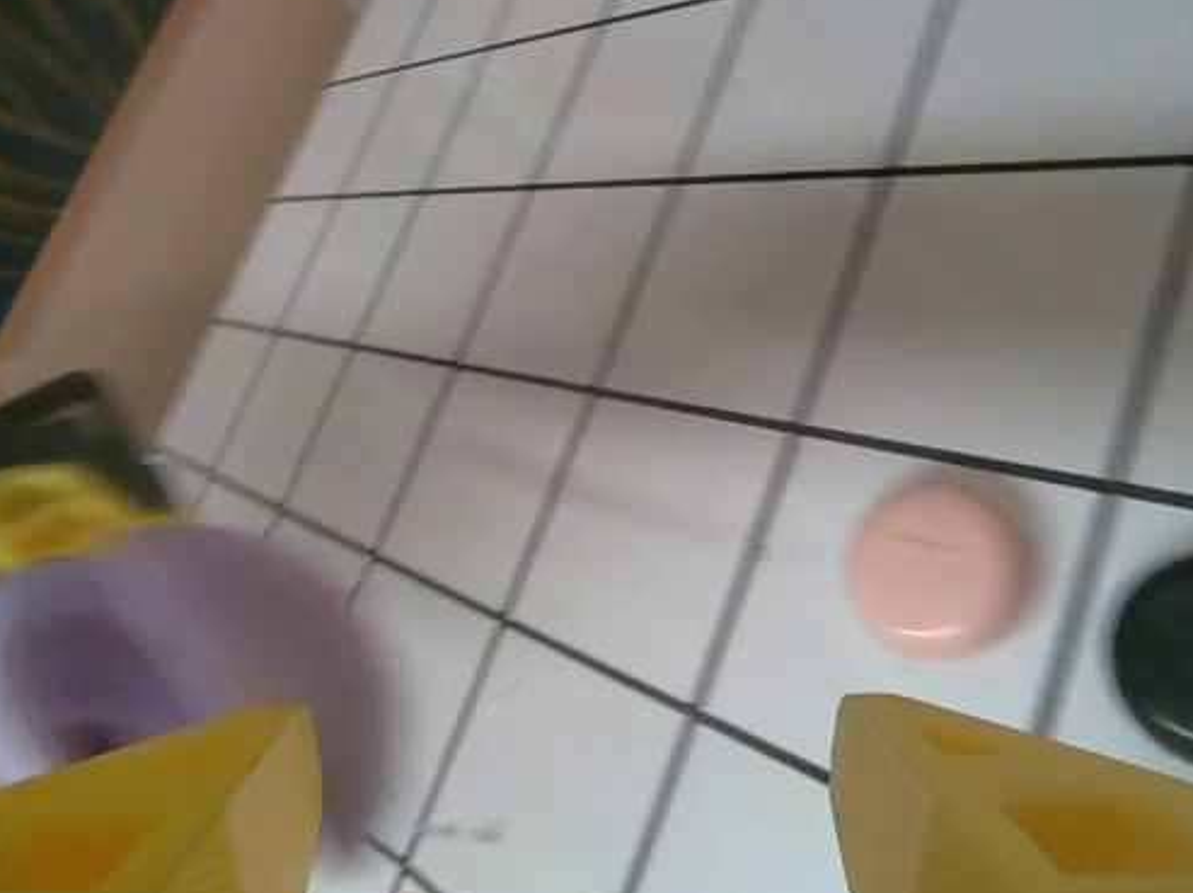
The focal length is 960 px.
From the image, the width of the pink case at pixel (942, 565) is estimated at 5 centimeters.
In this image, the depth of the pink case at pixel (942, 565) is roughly 25 centimeters.
